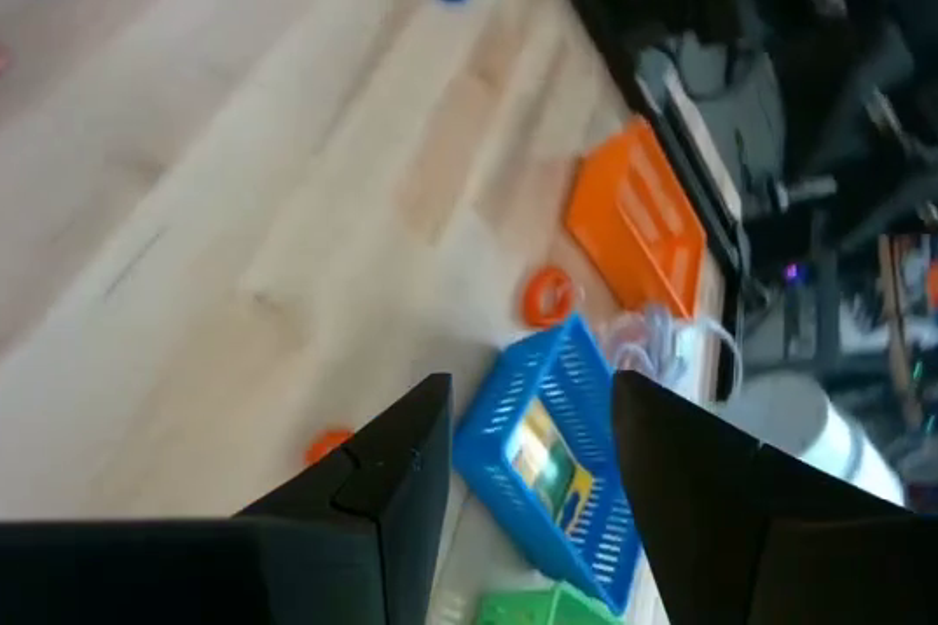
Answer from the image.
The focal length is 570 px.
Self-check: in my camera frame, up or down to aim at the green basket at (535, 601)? down
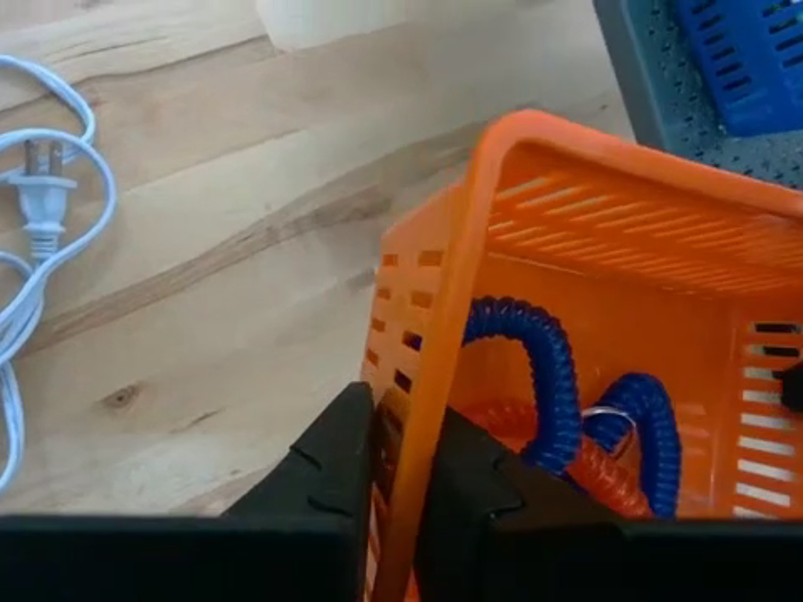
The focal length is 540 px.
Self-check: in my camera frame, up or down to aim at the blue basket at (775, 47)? up
